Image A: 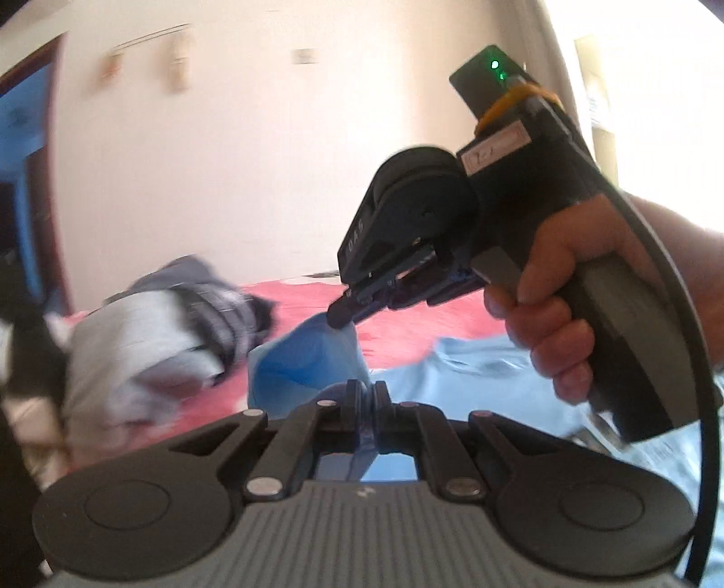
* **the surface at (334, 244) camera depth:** 1.58m.
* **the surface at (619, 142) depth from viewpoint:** 1.24m.
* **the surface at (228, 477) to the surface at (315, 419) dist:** 0.03m.
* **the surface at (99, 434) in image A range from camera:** 0.20m.
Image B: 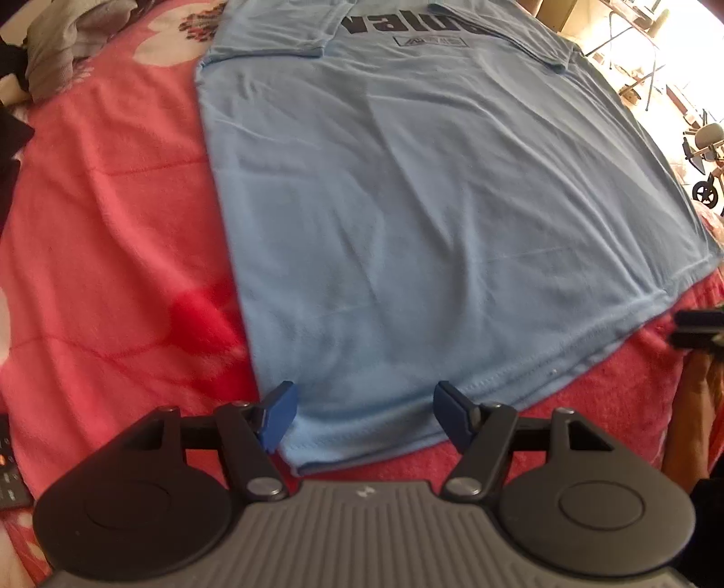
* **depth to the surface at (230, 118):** 0.21m.
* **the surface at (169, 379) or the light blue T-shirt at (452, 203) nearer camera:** The surface at (169, 379).
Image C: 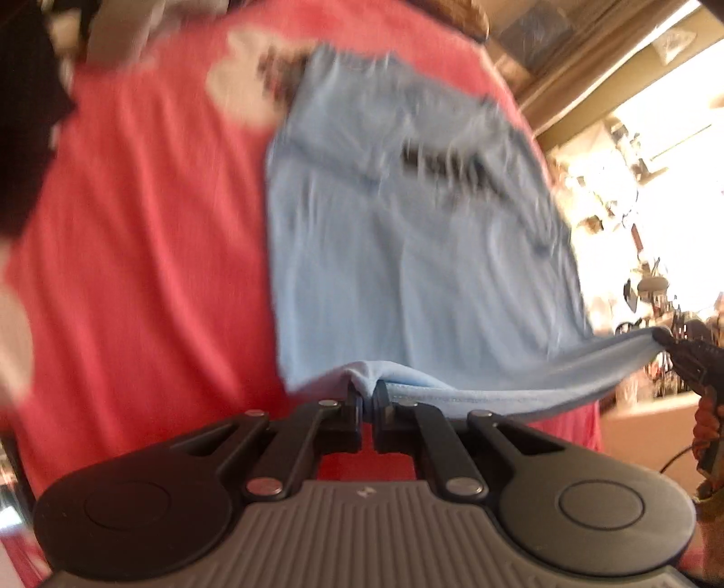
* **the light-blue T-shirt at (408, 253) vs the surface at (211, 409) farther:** The light-blue T-shirt at (408, 253).
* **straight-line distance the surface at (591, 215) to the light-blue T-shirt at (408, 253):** 2.17m.
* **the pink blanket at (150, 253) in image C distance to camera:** 0.22m.
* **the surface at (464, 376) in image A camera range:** 0.33m.
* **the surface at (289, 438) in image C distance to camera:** 0.08m.
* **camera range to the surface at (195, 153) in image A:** 1.32m.
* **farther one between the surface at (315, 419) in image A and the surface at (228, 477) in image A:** The surface at (315, 419) in image A.
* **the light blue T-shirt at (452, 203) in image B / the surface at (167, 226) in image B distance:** 0.18m.
